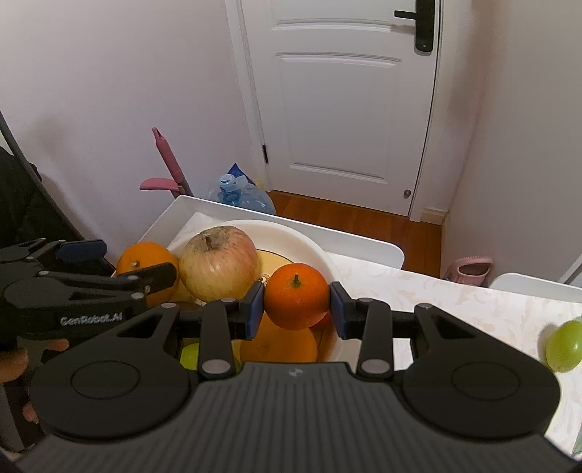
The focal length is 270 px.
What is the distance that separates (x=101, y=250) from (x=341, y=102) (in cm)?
102.1

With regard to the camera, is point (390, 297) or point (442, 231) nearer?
point (390, 297)

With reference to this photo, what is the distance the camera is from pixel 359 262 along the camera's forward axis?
26.8 cm

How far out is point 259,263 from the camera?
0.898 feet

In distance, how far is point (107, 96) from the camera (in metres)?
0.540

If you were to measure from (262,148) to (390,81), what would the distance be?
71.4cm

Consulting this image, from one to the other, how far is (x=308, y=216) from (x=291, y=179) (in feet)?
0.718

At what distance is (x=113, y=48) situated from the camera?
0.491 meters

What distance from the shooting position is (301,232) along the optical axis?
273 mm

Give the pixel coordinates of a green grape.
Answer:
[563,345]

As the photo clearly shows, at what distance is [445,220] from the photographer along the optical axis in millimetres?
1191

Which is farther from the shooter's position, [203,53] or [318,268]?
[203,53]

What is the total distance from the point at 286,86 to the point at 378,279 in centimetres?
101.9

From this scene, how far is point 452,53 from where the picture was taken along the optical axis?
673 millimetres

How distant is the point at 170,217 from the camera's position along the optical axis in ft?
1.005

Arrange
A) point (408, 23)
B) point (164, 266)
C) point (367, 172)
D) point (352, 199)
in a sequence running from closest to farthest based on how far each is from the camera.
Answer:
point (164, 266)
point (408, 23)
point (367, 172)
point (352, 199)

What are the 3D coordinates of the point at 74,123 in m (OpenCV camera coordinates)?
(-0.546, -0.256, 0.472)

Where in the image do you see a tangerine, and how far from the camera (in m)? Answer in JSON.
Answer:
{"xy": [297, 294], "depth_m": 0.125}

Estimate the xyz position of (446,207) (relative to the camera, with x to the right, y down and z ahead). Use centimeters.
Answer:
(73.6, -9.1, 116.5)

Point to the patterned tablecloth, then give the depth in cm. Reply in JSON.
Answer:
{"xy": [454, 298], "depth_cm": 23.0}
